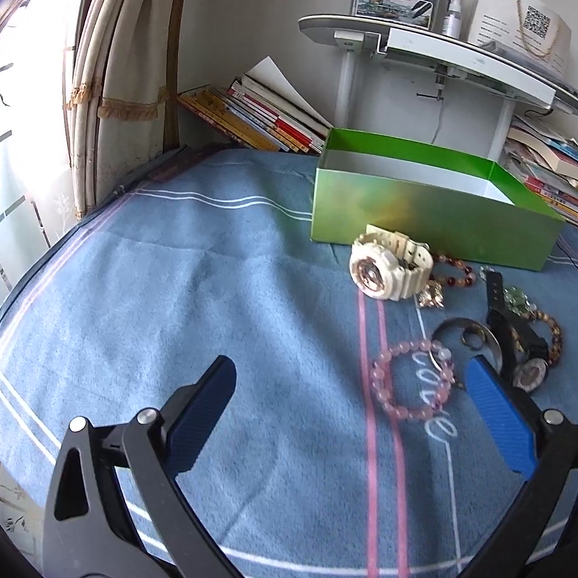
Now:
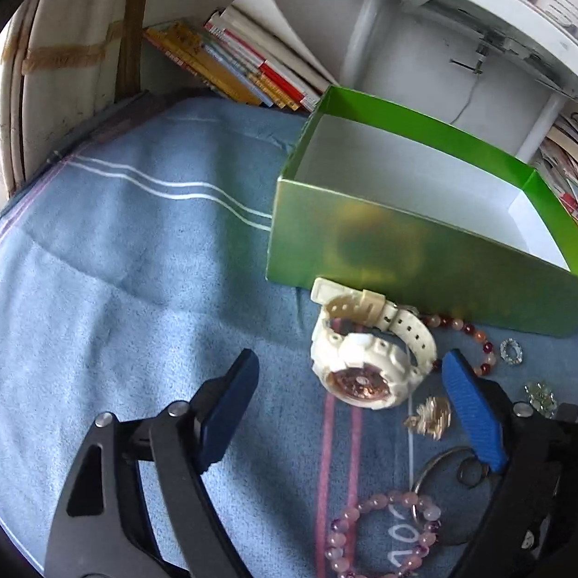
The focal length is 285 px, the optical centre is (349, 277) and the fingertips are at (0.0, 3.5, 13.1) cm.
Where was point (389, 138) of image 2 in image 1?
[381, 160]
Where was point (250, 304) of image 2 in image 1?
[303, 251]
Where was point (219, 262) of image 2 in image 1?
[280, 231]
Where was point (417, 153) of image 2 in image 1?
[404, 167]
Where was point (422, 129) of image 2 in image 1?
[407, 150]
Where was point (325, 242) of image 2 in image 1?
[346, 207]
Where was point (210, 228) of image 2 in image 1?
[269, 217]
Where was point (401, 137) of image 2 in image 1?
[389, 158]
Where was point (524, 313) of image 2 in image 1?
[498, 250]
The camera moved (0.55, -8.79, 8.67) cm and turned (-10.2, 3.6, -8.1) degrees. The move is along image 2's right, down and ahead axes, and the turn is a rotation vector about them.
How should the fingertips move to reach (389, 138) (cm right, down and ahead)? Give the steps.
In image 1: (381, 160)
Lens distortion: significant, but it mostly cancels in the depth
Without the rotation = (381, 160) rotated by (10.2, -3.6, 8.1) degrees = (386, 102)
Disparity in y = 102 - 138 = -36 px
Pixels from centre = 102 - 277 = -175 px
Depth = (focal length × move down - pixels from centre × move ahead) / disparity = (285 × (-8.79) - (-175) × 8.67) / (-36) = (-2505.15 - (-1517.25)) / (-36) = -987.9 / (-36) = 27.4 cm
Right of the camera ≈ 4.3 cm
Down from the camera ≈ -14.6 cm
Offset = (right, down, depth) - fingertips = (4.3, -14.6, 27.4) - (0.0, 3.5, 13.1) = (4.3, -18.1, 14.3) cm
If I closed now, would that point be between the fingertips? no
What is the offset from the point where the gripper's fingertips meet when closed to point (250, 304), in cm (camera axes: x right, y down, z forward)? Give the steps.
In image 1: (303, 251)
Lens distortion: small
Without the rotation = (303, 251) rotated by (10.2, -3.6, 8.1) degrees = (291, 190)
Disparity in y = 190 - 304 = -114 px
Pixels from centre = 190 - 277 = -87 px
Depth = (focal length × move down - pixels from centre × move ahead) / disparity = (285 × (-8.79) - (-87) × 8.67) / (-114) = (-2505.15 - (-754.29)) / (-114) = -1750.86 / (-114) = 15.4 cm
Right of the camera ≈ -5.6 cm
Down from the camera ≈ 1.6 cm
Offset = (right, down, depth) - fingertips = (-5.6, 1.6, 15.4) - (0.0, 3.5, 13.1) = (-5.6, -1.9, 2.3) cm
If I closed now, would that point be between the fingertips? no
